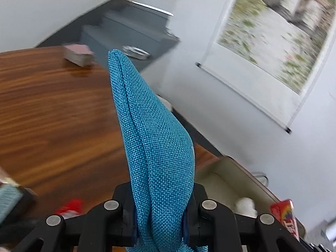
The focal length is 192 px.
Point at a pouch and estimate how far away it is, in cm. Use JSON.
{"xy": [157, 176], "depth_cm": 7.8}
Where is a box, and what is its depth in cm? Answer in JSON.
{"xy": [226, 176], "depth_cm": 36.8}
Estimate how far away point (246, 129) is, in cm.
118.3
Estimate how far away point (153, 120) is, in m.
0.085
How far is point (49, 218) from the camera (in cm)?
6.3
